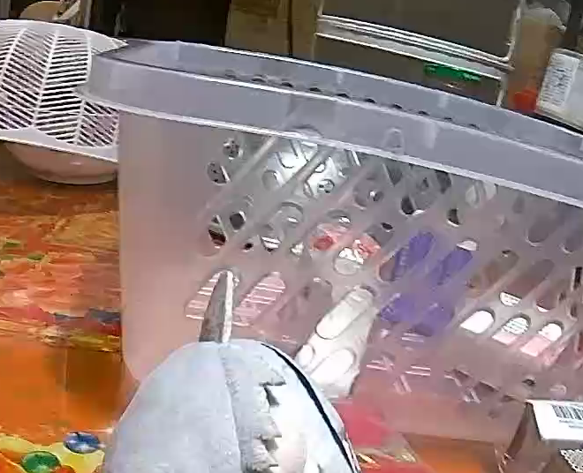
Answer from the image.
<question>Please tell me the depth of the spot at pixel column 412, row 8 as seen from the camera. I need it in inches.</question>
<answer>Around 26.7 inches.</answer>
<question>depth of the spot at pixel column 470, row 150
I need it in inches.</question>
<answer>Around 8.0 inches.</answer>
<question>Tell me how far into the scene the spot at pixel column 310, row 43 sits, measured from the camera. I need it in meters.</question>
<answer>Around 1.328 meters.</answer>
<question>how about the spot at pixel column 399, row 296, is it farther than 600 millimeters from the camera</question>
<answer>No.</answer>
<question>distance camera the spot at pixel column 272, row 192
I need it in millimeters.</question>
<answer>Around 215 millimeters.</answer>
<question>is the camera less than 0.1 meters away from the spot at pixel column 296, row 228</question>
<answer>No.</answer>
